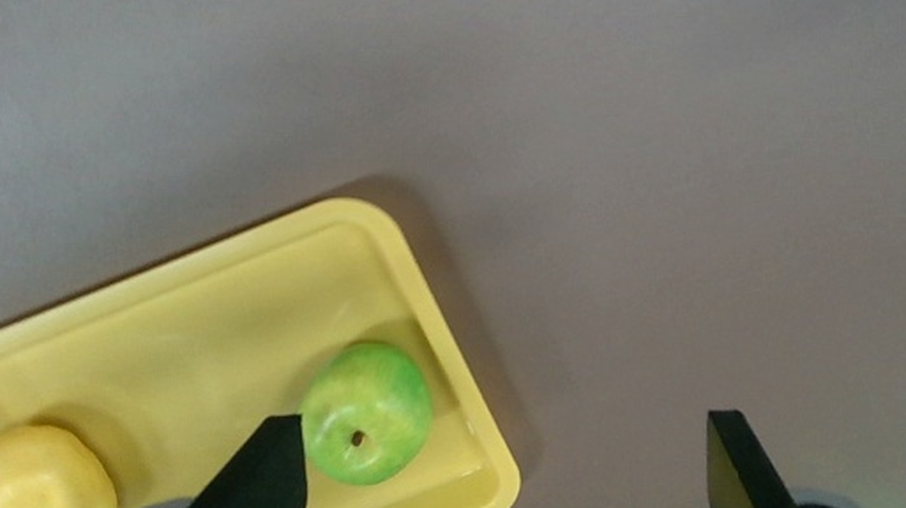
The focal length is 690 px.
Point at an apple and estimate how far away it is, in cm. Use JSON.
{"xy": [368, 411], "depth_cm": 40.2}
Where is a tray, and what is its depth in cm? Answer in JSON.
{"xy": [195, 334], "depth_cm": 44.4}
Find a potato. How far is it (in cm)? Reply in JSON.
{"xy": [45, 491], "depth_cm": 41.4}
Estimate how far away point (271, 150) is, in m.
0.417
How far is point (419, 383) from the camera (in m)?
0.430
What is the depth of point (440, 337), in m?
0.435
